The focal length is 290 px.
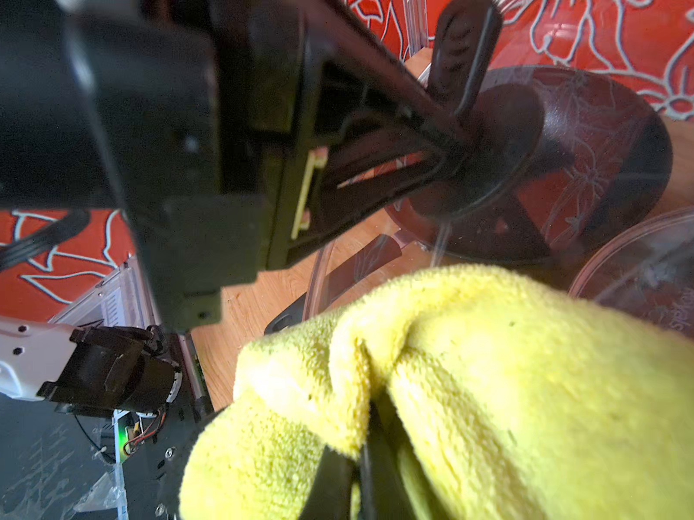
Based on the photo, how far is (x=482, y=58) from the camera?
0.115 metres

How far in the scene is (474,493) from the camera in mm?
70

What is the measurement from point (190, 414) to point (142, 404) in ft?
0.196

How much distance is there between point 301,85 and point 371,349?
7.2cm

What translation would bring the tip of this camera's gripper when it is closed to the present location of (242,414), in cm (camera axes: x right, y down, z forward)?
(-3.8, -0.2, 0.1)

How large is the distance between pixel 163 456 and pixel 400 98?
487mm

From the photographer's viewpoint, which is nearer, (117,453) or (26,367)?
(26,367)

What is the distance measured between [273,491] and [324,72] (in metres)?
0.109

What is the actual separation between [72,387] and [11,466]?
231 millimetres

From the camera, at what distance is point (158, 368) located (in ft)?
1.361

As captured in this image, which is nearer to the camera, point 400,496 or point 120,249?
point 400,496

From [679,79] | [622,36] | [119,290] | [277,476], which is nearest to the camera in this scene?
[277,476]

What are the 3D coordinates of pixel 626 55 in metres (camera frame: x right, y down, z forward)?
(0.373, -0.254, 0.368)

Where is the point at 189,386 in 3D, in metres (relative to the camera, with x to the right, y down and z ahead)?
(-0.227, 0.170, 0.433)

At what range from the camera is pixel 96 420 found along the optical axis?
1.409ft

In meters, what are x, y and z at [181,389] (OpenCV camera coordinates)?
(-0.239, 0.174, 0.433)

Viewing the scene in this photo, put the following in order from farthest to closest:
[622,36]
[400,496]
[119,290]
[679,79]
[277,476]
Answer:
1. [119,290]
2. [622,36]
3. [679,79]
4. [277,476]
5. [400,496]

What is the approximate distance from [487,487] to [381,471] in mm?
27

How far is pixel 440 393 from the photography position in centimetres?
8.2

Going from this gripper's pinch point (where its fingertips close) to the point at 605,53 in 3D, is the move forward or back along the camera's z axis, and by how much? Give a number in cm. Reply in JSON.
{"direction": "forward", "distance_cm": 28.7}

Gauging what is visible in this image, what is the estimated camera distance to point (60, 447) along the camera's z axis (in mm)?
426

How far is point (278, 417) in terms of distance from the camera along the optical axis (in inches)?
3.67

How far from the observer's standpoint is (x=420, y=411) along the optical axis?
3.22 inches

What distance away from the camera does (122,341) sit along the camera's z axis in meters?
0.373

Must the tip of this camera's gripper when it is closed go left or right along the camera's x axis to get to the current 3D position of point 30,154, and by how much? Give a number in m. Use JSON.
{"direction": "left", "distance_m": 0.065}

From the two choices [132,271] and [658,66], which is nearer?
[658,66]

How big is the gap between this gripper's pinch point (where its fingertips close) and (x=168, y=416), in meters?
0.435
